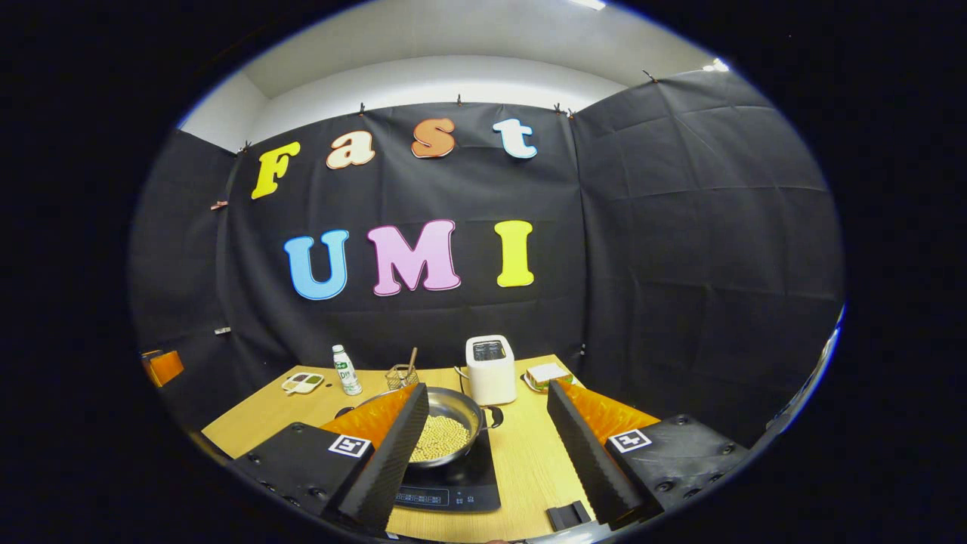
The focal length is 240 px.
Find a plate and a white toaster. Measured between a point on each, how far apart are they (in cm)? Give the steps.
Plate: at (530, 384), depth ≈ 67.7 cm
White toaster: at (489, 369), depth ≈ 58.7 cm
Offset across the image ≈ 16.9 cm
Depth offset = 67.7 - 58.7 = 9.0 cm
Distance = sqrt(offset across the image^2 + depth offset^2) = sqrt(16.9^2 + 9.0^2) = 19.1 cm
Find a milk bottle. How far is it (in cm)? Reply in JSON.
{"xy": [347, 369], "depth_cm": 65.6}
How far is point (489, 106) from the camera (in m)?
1.014
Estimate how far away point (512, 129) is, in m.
1.036
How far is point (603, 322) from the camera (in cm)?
107.2
